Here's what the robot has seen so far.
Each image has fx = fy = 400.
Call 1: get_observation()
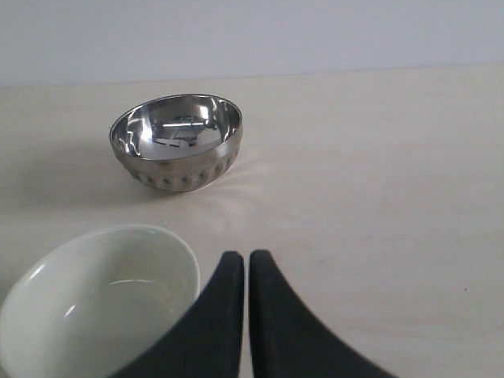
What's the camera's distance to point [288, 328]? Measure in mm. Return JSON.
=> {"result_mm": 77}
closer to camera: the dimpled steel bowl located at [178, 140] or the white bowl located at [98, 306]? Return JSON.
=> {"result": "white bowl"}
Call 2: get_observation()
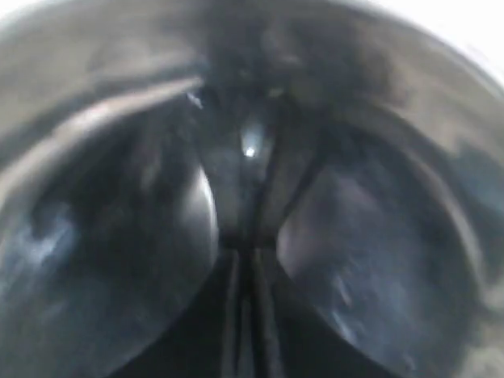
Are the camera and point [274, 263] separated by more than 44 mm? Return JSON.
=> {"result": true}
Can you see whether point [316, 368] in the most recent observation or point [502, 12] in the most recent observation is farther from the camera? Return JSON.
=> {"result": "point [502, 12] in the most recent observation"}
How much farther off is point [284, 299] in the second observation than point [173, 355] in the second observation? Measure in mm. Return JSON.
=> {"result_mm": 22}
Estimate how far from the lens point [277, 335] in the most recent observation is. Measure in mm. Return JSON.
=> {"result_mm": 75}
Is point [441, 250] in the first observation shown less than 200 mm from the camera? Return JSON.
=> {"result": false}
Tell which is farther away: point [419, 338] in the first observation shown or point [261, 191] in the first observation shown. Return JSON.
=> {"result": "point [261, 191] in the first observation shown"}
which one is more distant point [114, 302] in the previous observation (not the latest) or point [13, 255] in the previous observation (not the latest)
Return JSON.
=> {"result": "point [13, 255] in the previous observation (not the latest)"}
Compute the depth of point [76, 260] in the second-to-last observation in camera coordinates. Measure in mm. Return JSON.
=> {"result_mm": 302}
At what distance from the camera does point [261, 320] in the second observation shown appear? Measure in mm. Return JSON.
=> {"result_mm": 85}
